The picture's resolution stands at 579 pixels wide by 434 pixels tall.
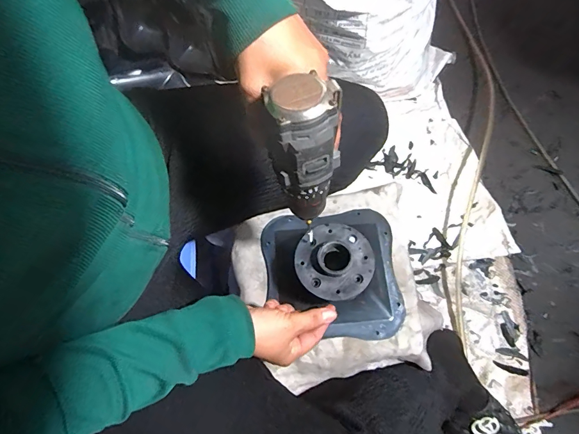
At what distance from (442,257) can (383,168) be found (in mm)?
240

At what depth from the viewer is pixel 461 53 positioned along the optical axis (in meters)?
0.974

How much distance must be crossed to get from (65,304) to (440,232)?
0.732m

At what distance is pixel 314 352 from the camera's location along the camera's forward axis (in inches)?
19.39

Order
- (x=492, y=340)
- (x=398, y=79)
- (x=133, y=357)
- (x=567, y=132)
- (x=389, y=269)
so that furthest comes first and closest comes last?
1. (x=567, y=132)
2. (x=398, y=79)
3. (x=492, y=340)
4. (x=389, y=269)
5. (x=133, y=357)

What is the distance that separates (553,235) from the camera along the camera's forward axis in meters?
0.830

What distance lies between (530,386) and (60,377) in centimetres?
78.8

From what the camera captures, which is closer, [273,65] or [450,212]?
[273,65]

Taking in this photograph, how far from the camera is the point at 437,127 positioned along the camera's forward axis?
2.966ft

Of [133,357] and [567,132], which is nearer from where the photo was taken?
[133,357]

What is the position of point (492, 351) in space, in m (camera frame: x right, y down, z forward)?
(0.401, 0.264, 0.735)

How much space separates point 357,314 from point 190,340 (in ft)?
0.789

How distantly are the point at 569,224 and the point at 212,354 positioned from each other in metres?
0.859

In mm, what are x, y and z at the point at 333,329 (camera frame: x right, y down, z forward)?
(59, 152, 501)

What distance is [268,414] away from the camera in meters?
0.374

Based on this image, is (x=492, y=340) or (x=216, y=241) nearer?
(x=216, y=241)

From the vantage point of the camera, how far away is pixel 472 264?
79.3cm

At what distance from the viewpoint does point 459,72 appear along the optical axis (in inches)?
37.93

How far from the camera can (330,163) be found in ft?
0.996

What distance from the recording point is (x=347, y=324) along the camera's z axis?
1.651ft

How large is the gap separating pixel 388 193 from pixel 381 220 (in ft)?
0.161

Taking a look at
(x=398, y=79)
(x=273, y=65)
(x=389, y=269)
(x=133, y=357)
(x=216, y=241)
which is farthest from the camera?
(x=398, y=79)

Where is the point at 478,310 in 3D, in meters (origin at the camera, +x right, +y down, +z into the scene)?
(0.387, 0.191, 0.764)
